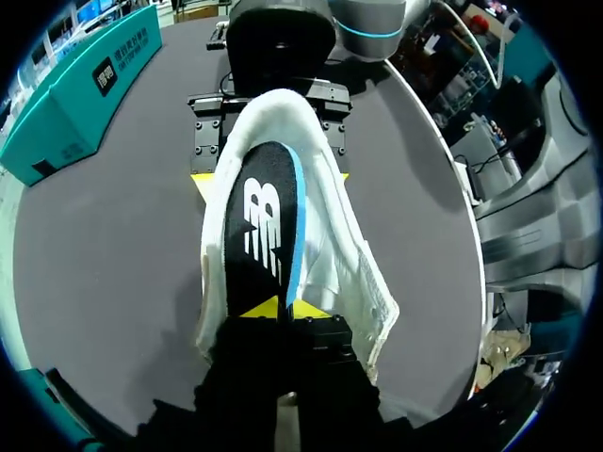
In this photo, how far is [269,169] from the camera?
101 mm

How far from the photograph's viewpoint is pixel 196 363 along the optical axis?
0.14m

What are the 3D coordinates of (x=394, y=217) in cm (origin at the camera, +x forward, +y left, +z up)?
(22.0, -12.0, 1.0)

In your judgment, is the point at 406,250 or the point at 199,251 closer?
the point at 199,251

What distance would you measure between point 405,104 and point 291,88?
0.33 metres

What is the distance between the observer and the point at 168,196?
0.575 ft

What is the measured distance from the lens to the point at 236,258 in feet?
0.32

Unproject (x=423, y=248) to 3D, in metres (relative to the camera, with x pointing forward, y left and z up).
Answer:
(0.219, -0.166, -0.029)

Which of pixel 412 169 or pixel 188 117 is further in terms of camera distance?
pixel 412 169

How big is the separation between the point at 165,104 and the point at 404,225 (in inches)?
14.52

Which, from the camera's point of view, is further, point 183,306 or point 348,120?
point 348,120

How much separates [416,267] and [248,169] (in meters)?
0.22

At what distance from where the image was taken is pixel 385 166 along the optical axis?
9.48 inches

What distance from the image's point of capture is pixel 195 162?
0.427ft

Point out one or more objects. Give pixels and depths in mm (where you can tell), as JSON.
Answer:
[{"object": "shoe", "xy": [345, 253]}, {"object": "insole", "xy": [263, 235], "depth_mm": 98}]

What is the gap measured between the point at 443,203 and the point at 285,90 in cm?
29.6

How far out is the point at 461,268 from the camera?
227 mm

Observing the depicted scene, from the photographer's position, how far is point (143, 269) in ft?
0.49
